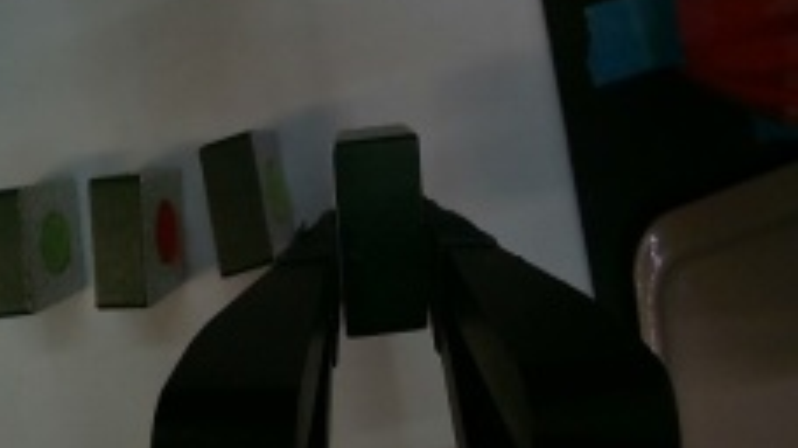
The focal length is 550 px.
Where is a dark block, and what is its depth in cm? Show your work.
Pixel: (376, 169)
Endpoints: (342, 233), (422, 228)
Size in the image = √((422 − 342)² + (233 − 228)²) = 80 px
True size ≈ 1.8 cm
Distance = focal length × true size ÷ size in the image = 550 × 1.8 ÷ 80 = 12.4 cm
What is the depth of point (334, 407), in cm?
22.5
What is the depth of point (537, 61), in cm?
21.3
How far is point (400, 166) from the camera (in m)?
0.12
